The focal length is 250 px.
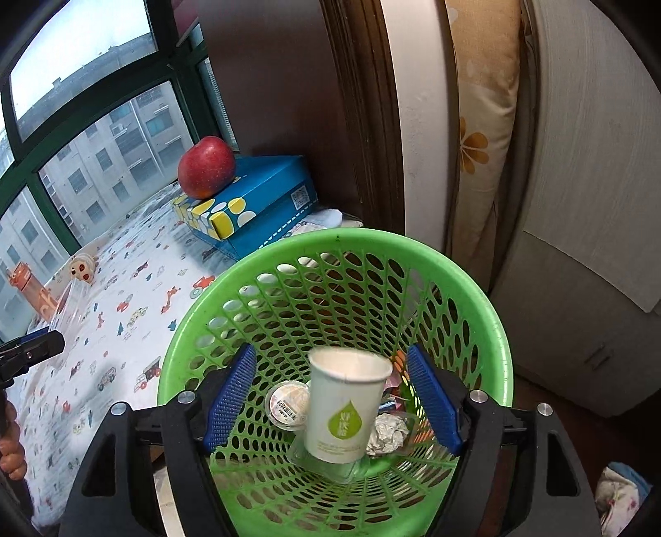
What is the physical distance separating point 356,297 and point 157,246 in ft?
1.49

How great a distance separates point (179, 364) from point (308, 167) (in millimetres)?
301

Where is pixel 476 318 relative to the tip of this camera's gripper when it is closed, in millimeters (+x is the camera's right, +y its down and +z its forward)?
(107, -9, 35)

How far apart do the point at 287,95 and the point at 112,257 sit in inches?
24.73

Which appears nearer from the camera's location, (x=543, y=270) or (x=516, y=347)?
(x=543, y=270)

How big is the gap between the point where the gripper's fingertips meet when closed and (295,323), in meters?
0.20

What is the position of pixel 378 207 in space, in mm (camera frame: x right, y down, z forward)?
(68, -104, 343)

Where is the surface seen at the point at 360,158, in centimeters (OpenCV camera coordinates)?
(3.7, -15.0, 28.5)

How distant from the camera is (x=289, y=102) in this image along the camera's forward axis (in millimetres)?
275

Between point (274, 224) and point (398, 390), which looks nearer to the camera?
point (398, 390)

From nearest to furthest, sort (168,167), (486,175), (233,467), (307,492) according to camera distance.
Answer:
1. (233,467)
2. (307,492)
3. (486,175)
4. (168,167)

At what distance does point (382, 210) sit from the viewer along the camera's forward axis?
0.35 meters

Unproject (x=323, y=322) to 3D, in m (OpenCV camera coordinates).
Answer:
(-0.008, 0.054, 0.333)

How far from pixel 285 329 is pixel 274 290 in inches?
2.34

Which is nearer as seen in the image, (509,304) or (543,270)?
(543,270)

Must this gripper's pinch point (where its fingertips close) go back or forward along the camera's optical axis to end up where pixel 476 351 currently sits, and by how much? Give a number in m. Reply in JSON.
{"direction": "forward", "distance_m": 0.039}

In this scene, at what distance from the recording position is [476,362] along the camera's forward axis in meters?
0.16

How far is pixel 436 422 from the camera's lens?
7.4cm

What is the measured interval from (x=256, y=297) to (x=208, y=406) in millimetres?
198

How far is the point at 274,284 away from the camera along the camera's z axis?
270mm

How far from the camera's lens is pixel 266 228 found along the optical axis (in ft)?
1.07

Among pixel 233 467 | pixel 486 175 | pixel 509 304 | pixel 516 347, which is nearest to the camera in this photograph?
pixel 233 467

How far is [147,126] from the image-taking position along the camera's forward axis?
579mm

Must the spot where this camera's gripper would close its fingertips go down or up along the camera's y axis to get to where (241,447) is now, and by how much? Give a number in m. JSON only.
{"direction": "down", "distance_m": 0.129}

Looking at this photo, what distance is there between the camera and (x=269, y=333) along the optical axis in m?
0.29

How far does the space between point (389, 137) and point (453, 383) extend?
30.1 cm

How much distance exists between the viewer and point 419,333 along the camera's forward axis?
0.26 metres
